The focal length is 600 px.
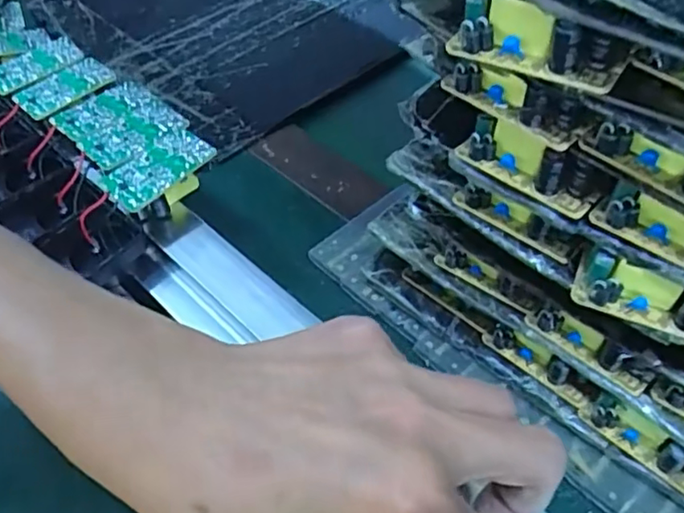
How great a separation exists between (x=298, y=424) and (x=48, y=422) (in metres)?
0.078

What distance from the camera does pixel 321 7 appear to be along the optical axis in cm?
62.1

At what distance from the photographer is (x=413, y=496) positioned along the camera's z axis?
0.169 meters

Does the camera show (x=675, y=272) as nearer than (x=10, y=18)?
Yes

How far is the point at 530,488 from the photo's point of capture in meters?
0.208

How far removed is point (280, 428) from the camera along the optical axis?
0.181 meters

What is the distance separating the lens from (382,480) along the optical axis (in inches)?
6.77

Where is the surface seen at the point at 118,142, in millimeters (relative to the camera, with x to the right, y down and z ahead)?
(-140, -71, 372)

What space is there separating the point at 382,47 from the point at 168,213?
301 millimetres

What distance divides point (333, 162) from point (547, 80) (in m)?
0.259

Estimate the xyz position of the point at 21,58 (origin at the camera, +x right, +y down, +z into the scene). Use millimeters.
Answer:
(-233, -144, 428)

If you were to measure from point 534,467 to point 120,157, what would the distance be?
0.289 m

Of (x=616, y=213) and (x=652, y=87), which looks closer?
(x=652, y=87)

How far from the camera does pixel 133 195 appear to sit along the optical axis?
340 mm

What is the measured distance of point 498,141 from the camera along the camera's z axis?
0.273m

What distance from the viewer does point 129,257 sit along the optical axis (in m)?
0.353

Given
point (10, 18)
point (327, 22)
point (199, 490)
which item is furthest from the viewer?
point (327, 22)

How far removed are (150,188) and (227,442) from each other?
0.678 feet

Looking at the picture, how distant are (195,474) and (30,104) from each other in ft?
1.080

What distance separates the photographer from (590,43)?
21.3 cm

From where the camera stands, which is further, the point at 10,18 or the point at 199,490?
the point at 10,18

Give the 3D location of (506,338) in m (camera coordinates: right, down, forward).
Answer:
(0.092, 0.046, 0.344)

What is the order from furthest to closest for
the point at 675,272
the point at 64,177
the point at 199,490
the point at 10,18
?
the point at 10,18 > the point at 64,177 > the point at 675,272 > the point at 199,490
